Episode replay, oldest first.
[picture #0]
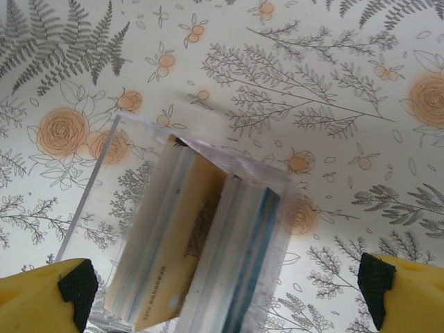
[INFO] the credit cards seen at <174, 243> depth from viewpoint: 5.2 inches
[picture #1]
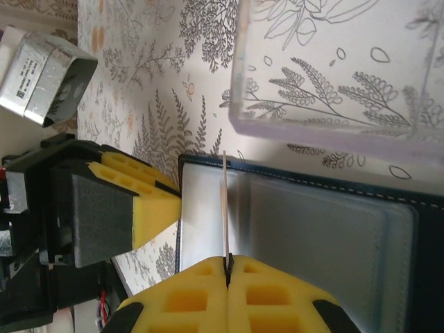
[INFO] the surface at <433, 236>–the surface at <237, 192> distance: 3.5 inches
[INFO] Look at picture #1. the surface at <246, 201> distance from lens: 5.5 inches
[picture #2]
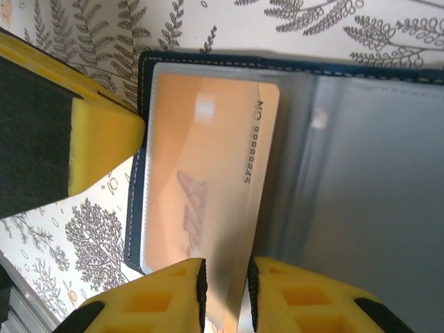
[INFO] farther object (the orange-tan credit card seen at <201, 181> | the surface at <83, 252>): the surface at <83, 252>
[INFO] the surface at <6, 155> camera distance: 3.1 inches
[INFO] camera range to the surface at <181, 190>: 4.1 inches
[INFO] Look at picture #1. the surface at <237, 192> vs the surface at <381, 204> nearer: the surface at <381, 204>
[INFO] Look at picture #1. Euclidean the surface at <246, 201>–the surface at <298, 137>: 1.8 inches
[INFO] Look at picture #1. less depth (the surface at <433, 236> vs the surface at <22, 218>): the surface at <433, 236>
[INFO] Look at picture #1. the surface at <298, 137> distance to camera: 4.4 inches
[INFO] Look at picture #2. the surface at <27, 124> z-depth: 3.1 inches
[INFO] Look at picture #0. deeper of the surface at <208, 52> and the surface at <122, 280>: the surface at <208, 52>
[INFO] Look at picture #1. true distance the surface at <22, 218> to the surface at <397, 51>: 7.0 inches
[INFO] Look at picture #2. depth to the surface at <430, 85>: 2.8 inches
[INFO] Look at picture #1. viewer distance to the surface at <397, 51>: 3.2 inches
